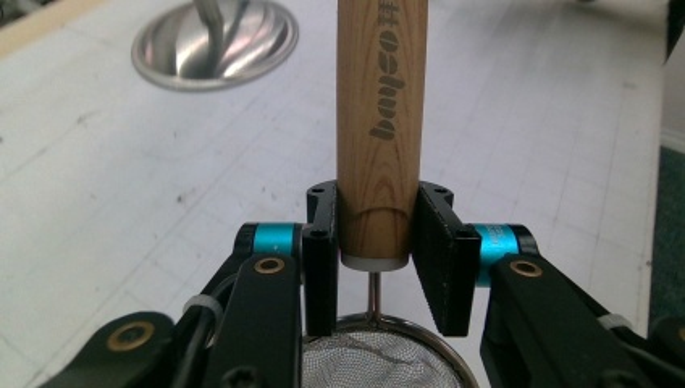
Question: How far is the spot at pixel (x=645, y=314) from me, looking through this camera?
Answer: It's about 181 mm away.

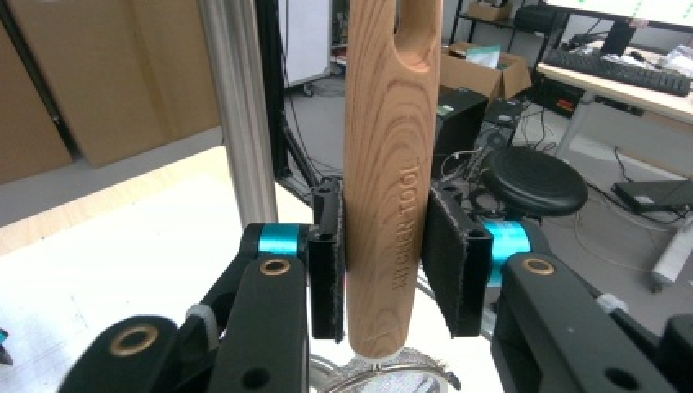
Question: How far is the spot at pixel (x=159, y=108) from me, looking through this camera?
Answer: It's about 1838 mm away.

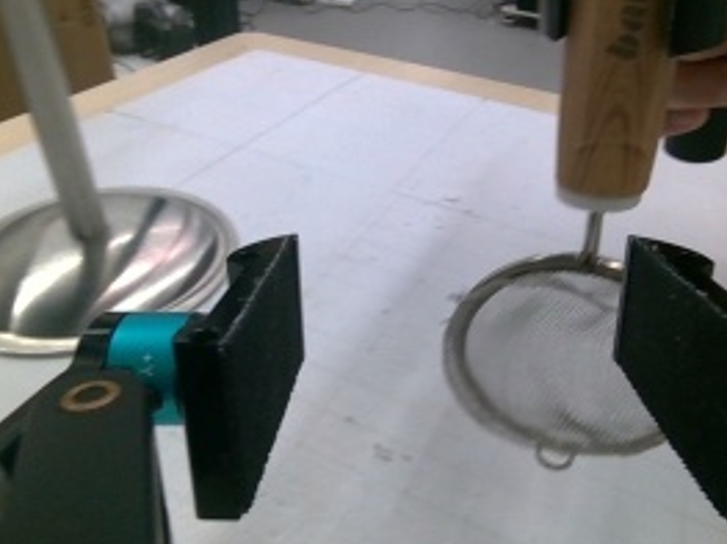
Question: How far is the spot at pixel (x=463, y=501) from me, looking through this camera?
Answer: It's about 225 mm away.

